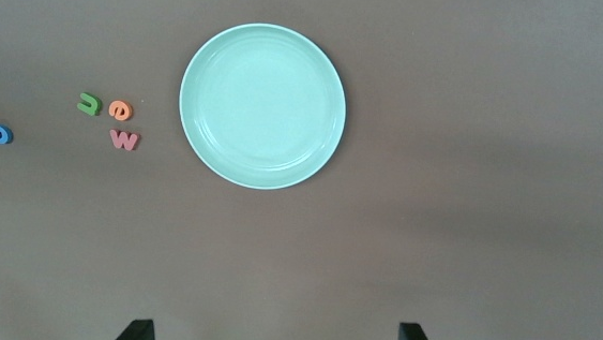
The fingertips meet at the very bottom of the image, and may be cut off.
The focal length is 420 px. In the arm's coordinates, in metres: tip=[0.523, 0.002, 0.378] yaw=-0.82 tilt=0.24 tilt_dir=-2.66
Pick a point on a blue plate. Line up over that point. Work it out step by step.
Blue plate: at (264, 103)
Going straight down, the gripper lands at: (314, 126)
Error right in the image ~ -0.063 m
Error up in the image ~ 0.030 m
Image right, in the arm's axes = (cos(yaw), sin(yaw)) = (cos(-0.82), sin(-0.82)) = (0.682, -0.731)
Image up, in the arm's axes = (-sin(yaw), cos(yaw)) = (0.731, 0.682)
Move = error right * image right + error up * image up = -0.063 * (0.682, -0.731) + 0.030 * (0.731, 0.682) = (-0.021, 0.067) m
Target = tip + move = (0.523, 0.002) + (-0.021, 0.067) = (0.502, 0.069) m
Length of the move = sqrt((-0.021)**2 + 0.067**2) = 0.070 m
Lined up to begin with (within 0.02 m)? 0.070 >= 0.02, so no
